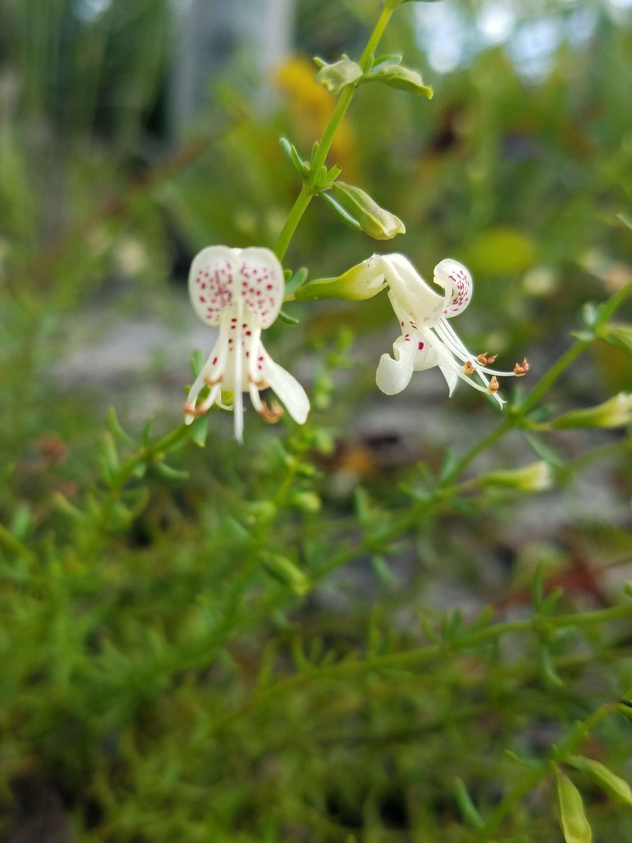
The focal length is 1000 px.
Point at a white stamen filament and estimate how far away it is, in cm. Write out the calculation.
Pixel: (238, 374)
Edges: (238, 299), (238, 442)
Size in the image = 442 - 299 = 143 px
True size ≈ 1.1 cm
Depth = focal length · true size / size in the image = 1000 · 1.1 / 143 = 7.7 cm
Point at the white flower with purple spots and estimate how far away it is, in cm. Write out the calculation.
Pixel: (239, 342)
Edges: (226, 246), (241, 440)
Size in the image = √((241 - 226)² + (440 - 246)²) = 195 px
True size ≈ 1.5 cm
Depth = focal length · true size / size in the image = 1000 · 1.5 / 195 = 7.7 cm
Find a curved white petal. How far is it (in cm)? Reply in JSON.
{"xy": [236, 282], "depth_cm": 7.9}
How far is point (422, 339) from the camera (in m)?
0.084
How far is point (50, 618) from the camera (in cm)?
10.7
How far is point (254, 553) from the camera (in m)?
0.098
